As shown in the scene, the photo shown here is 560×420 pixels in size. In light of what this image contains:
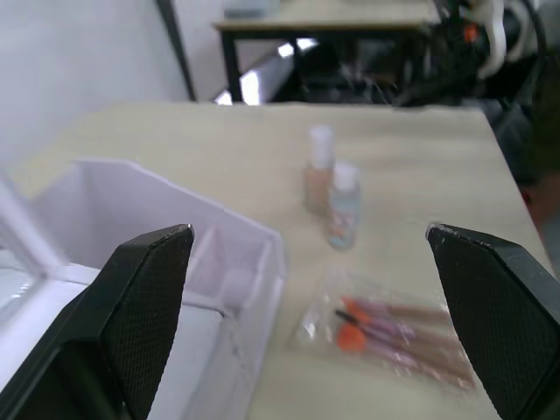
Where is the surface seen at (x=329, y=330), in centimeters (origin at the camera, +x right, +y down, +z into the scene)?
(4.6, 11.0, 31.0)

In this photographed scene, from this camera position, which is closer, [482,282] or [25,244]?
[482,282]

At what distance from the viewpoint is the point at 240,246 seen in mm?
321

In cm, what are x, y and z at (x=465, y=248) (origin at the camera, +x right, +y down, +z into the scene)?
(4.4, 1.0, 8.1)

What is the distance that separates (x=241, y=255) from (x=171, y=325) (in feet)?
0.815

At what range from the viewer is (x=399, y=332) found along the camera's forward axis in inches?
11.75

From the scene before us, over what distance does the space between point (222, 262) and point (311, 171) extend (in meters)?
0.150

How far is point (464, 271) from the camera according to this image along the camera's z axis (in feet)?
0.270

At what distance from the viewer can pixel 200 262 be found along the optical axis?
0.960ft

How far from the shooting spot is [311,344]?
0.302 metres

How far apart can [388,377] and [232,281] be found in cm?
16.3

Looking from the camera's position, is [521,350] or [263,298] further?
[263,298]

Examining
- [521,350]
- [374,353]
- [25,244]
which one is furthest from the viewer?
[374,353]

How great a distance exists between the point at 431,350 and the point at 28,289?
0.983 ft

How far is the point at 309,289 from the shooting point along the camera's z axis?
34.7cm

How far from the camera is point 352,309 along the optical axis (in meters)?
0.323

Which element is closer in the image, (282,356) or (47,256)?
(47,256)

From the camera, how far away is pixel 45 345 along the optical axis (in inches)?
2.13

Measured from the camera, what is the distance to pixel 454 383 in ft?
0.864

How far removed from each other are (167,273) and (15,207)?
16.5 cm

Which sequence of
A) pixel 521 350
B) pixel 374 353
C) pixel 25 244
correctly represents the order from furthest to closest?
pixel 374 353, pixel 25 244, pixel 521 350

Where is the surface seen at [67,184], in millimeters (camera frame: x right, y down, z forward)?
(-180, -20, 294)

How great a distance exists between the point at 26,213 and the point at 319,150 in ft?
0.907
